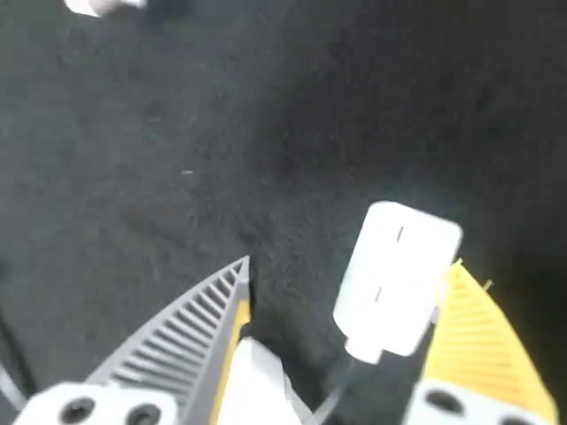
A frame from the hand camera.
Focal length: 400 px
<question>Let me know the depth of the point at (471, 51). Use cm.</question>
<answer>The camera is 14.7 cm from the point at (471, 51).</answer>
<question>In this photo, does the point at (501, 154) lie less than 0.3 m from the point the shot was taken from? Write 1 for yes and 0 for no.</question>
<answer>1</answer>
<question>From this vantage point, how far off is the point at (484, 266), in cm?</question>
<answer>Roughly 16.0 cm.</answer>
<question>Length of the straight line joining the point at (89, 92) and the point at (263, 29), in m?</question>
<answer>About 0.075 m, straight-line.</answer>
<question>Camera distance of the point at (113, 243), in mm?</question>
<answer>Estimated at 174 mm.</answer>
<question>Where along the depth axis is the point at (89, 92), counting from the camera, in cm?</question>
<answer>About 16.4 cm.</answer>
